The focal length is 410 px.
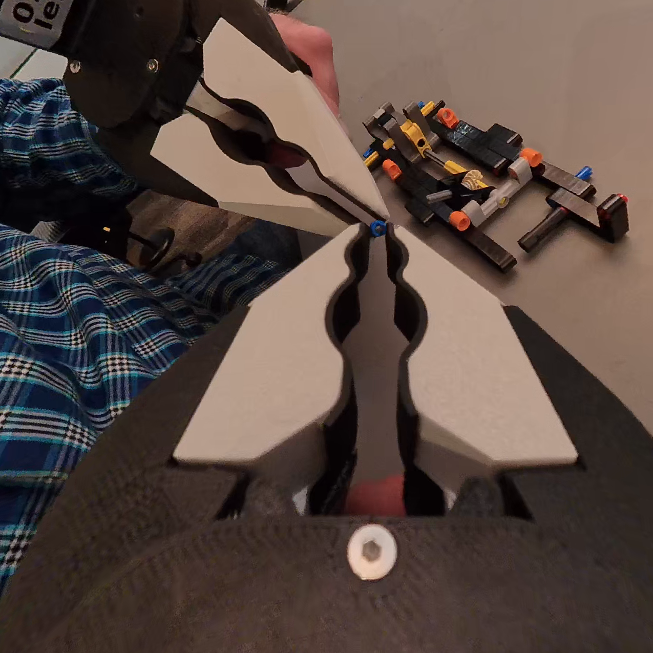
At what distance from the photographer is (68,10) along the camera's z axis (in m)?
0.167

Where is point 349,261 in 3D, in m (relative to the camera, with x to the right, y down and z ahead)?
(0.007, -0.019, 0.111)

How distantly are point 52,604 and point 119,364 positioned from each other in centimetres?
16.8

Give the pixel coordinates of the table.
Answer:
(631, 360)

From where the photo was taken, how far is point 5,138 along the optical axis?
348 mm

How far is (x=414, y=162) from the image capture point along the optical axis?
24.6 centimetres

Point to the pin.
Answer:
(378,228)

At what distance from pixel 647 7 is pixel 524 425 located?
0.868 ft

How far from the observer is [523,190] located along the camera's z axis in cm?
19.6

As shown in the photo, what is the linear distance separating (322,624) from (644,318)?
0.158 meters

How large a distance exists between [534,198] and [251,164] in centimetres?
13.9

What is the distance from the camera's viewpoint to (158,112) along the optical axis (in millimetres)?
171

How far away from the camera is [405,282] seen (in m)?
0.100

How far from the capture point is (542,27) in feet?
0.739

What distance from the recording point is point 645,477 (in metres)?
0.060

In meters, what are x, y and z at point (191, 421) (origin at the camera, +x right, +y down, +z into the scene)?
(-0.022, 0.014, 0.075)
